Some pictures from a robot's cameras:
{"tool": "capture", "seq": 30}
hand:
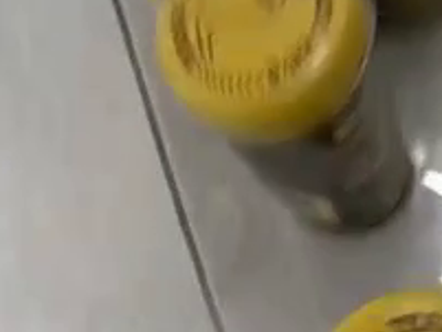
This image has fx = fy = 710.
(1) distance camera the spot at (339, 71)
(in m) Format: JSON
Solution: {"value_m": 0.156}
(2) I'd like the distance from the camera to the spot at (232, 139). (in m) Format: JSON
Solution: {"value_m": 0.176}
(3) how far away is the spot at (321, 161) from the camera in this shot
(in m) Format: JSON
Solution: {"value_m": 0.189}
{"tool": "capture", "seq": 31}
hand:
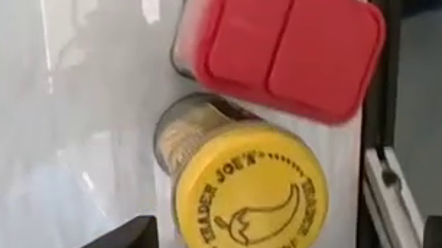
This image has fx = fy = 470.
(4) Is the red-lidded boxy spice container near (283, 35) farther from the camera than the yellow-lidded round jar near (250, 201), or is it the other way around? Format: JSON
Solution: {"value": "red-lidded boxy spice container"}
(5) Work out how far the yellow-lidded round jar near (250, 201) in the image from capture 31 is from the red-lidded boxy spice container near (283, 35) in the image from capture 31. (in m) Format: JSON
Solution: {"value_m": 0.060}
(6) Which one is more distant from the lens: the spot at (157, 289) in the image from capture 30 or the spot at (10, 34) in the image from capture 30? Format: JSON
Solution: {"value": "spot at (10, 34) in the image from capture 30"}
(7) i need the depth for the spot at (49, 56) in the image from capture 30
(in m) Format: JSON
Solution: {"value_m": 0.333}
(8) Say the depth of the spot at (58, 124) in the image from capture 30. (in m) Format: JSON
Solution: {"value_m": 0.320}
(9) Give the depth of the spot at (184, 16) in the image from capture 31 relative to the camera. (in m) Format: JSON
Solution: {"value_m": 0.221}
